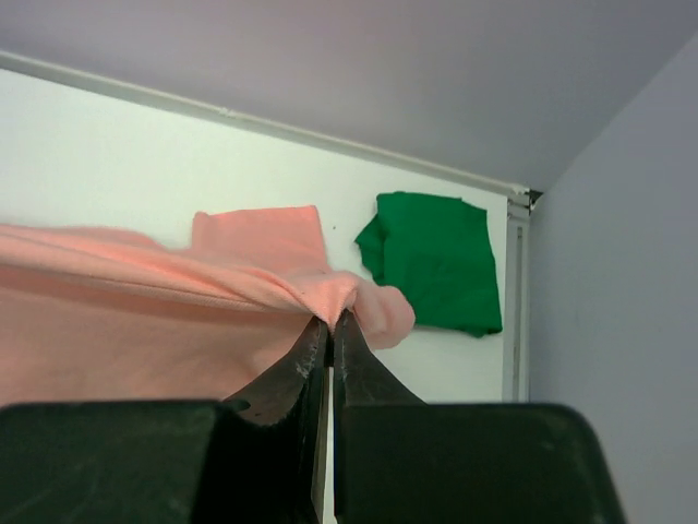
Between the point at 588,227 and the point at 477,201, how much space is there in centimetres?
18.4

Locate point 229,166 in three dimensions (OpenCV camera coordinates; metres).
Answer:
(-0.188, -0.152, 0.665)

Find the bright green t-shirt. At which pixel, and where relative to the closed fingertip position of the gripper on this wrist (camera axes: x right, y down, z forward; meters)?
(437, 262), offset (0.127, -0.023, 0.456)

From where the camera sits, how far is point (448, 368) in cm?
58.0

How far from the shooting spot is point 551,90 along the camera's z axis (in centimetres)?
56.9

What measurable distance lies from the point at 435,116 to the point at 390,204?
0.495 ft

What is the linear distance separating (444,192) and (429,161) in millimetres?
66

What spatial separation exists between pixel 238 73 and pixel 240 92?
0.037m

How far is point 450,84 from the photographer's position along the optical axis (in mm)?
593

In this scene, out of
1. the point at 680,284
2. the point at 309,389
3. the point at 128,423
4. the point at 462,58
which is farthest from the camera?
the point at 462,58

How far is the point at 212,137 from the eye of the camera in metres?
0.686

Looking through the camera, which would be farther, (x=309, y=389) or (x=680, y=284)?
(x=680, y=284)

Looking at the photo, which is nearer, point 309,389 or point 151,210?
point 309,389

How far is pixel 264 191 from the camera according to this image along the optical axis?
655mm

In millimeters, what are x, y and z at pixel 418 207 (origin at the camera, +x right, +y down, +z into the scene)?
(101, -86, 651)

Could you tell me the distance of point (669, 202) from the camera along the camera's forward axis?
45.1 cm

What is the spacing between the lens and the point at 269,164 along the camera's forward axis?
26.77 inches

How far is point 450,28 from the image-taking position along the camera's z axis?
522mm
